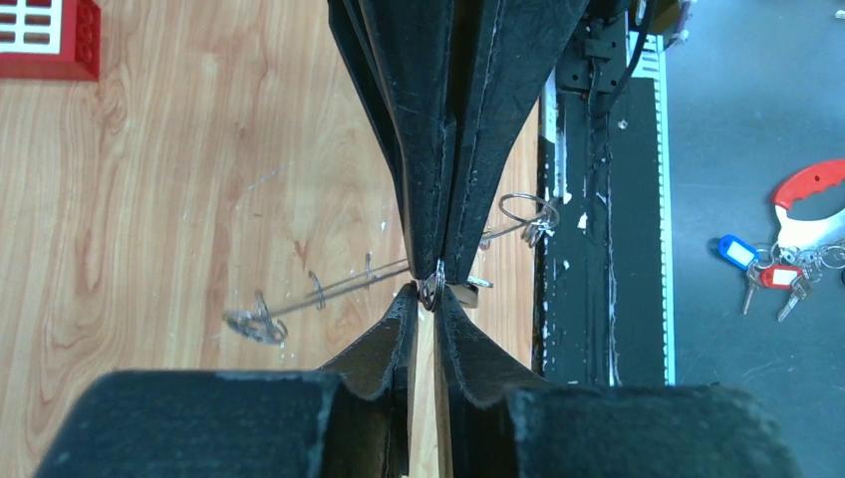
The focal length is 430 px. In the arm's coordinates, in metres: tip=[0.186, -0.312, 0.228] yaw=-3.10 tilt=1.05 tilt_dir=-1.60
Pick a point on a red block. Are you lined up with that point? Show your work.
Red block: pixel (48, 52)
Spot straight below the gripper: (395, 303)
Offset right in the image ≈ -0.260 m
Offset up in the image ≈ 0.178 m
Image right, in the arm's axes = (cos(yaw), sin(yaw)) = (cos(-3.10), sin(-3.10)) = (-0.999, -0.042)
Image up, in the arm's axes = (-sin(yaw), cos(yaw)) = (0.042, -0.999)
Move = offset right * image right + offset up * image up = -0.260 * (-0.999, -0.042) + 0.178 * (0.042, -0.999) = (0.267, -0.167) m
New position = tip + move = (0.186, -0.312) + (0.267, -0.167) = (0.453, -0.479) m
Distance to move = sqrt(0.267^2 + (-0.167)^2) = 0.315 m
Lined up (within 0.02 m)? 0.315 >= 0.02, so no
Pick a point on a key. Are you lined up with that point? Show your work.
Key: pixel (740, 254)
Spot straight below the gripper: (395, 303)
Offset right in the image ≈ 0.336 m
Offset up in the image ≈ 0.050 m
Image right, in the arm's axes = (cos(yaw), sin(yaw)) = (cos(-3.10), sin(-3.10)) = (-0.999, -0.042)
Image up, in the arm's axes = (-sin(yaw), cos(yaw)) = (0.042, -0.999)
Move = offset right * image right + offset up * image up = 0.336 * (-0.999, -0.042) + 0.050 * (0.042, -0.999) = (-0.334, -0.064) m
New position = tip + move = (0.186, -0.312) + (-0.334, -0.064) = (-0.148, -0.376) m
Distance to move = sqrt((-0.334)^2 + (-0.064)^2) = 0.340 m
Lined up (within 0.02 m)? 0.340 >= 0.02, so no
